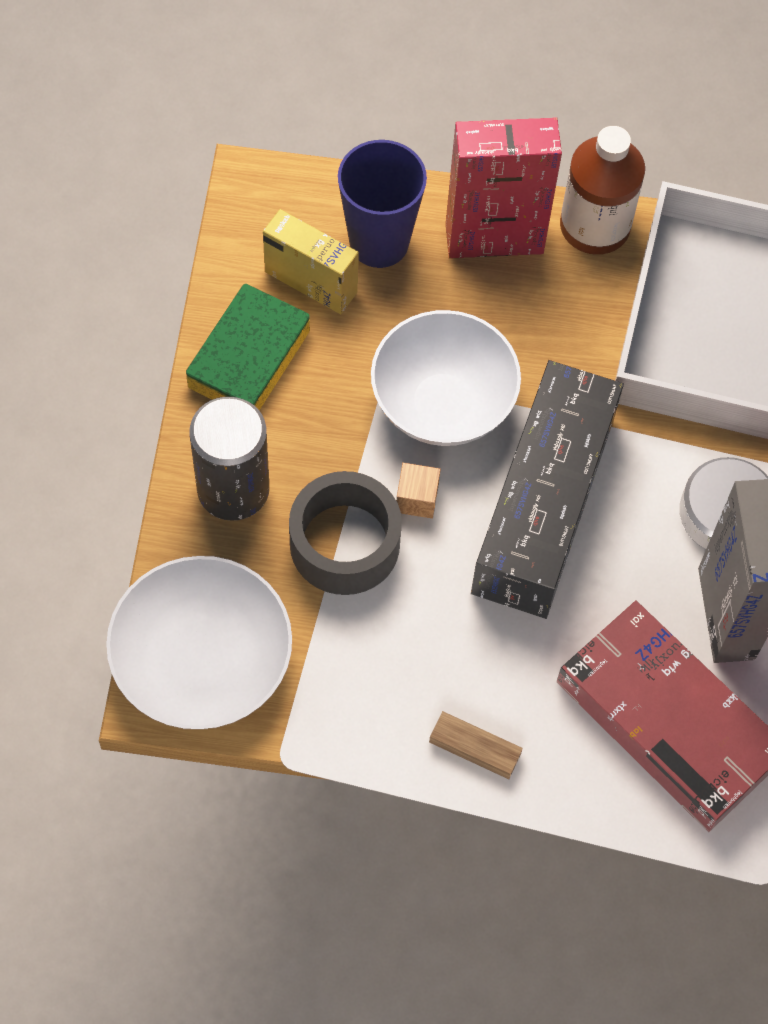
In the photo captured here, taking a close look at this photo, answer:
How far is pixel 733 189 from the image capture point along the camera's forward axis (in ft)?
9.536

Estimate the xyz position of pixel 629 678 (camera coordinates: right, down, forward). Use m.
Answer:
(0.210, 0.143, 1.756)

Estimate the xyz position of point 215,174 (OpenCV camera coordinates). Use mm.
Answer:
(-165, -330, 2006)

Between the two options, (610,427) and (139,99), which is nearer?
(610,427)

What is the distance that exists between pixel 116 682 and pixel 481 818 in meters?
0.873

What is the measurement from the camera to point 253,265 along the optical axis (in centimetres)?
196.4

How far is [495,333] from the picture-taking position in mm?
1881

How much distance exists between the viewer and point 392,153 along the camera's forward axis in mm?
1903

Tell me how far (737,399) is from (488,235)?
285mm

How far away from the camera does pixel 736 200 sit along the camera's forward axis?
194.9cm

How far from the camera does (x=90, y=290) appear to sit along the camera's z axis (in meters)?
2.810

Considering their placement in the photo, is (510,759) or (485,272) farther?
(485,272)

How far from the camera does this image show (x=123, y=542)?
2655 mm

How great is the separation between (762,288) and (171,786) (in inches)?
39.43

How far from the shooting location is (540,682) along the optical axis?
179.3 centimetres

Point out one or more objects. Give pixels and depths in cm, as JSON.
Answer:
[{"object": "box", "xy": [310, 261], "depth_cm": 189.0}, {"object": "block", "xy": [418, 490], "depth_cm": 182.9}]

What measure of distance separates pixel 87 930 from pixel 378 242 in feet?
3.224
